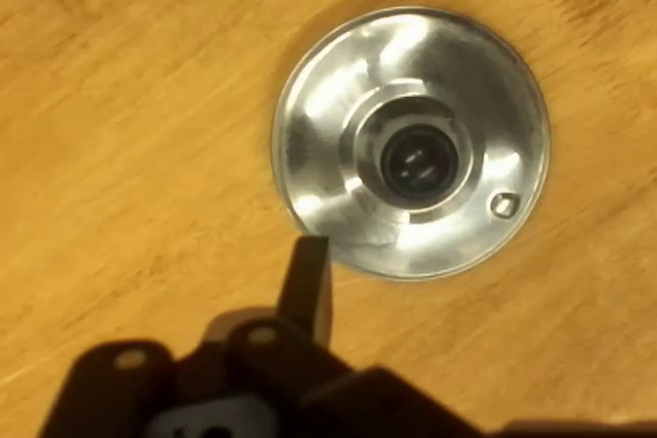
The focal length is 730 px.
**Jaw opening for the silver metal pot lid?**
3.7 inches

